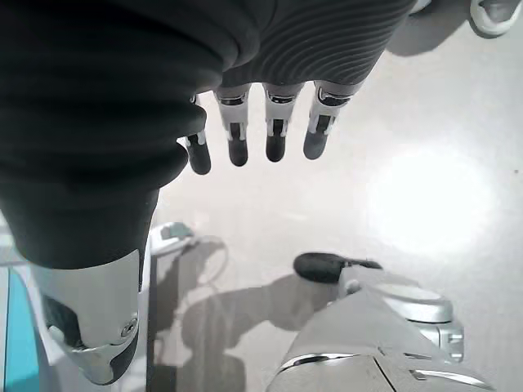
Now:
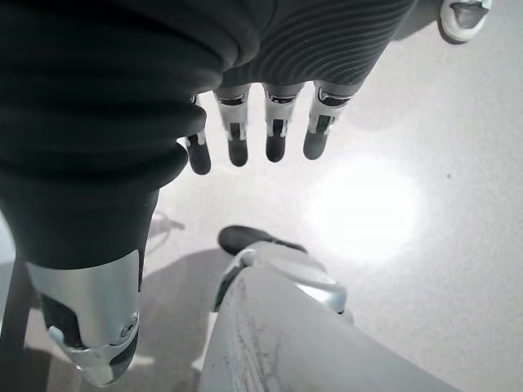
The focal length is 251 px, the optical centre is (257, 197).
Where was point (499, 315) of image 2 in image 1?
out of view
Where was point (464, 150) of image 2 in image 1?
out of view
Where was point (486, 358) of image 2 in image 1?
out of view
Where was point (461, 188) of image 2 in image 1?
out of view
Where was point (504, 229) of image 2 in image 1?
out of view
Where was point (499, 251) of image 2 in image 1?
out of view
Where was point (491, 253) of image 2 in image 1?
out of view
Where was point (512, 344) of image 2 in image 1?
out of view
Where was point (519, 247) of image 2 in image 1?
out of view
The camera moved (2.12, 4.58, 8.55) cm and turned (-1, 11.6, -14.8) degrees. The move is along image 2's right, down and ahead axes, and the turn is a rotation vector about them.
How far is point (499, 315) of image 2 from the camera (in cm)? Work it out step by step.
Match in image 1: out of view, so can't triangulate
Depth ≈ 52.3 cm
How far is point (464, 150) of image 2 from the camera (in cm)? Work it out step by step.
Match in image 1: out of view, so can't triangulate
Depth ≈ 54.6 cm
